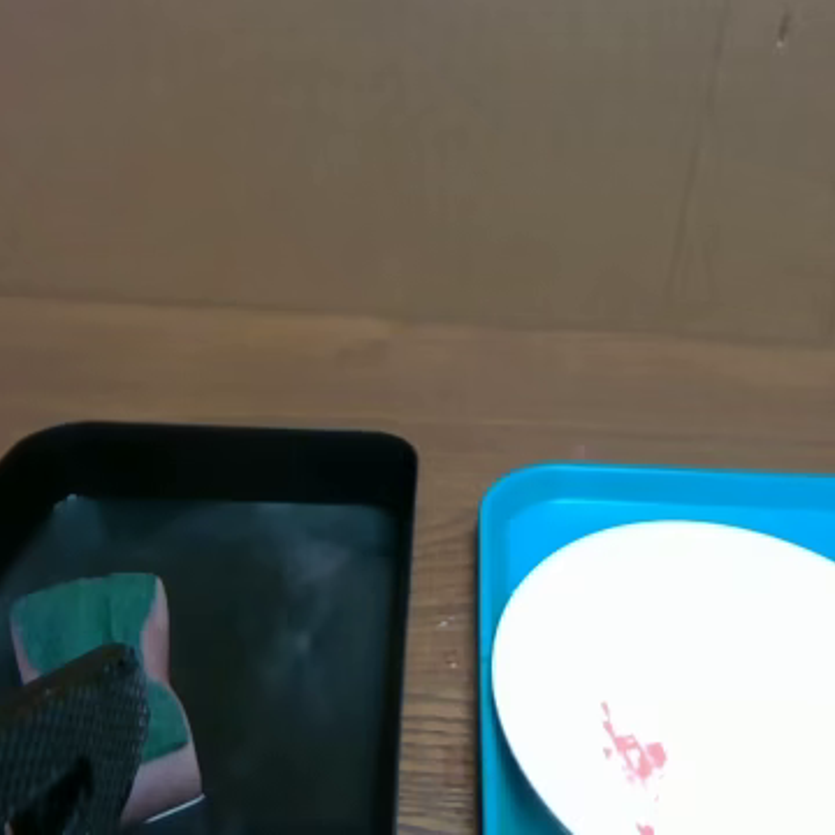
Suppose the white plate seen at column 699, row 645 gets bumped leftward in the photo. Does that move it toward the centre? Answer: yes
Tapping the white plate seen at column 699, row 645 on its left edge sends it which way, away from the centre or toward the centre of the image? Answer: away from the centre
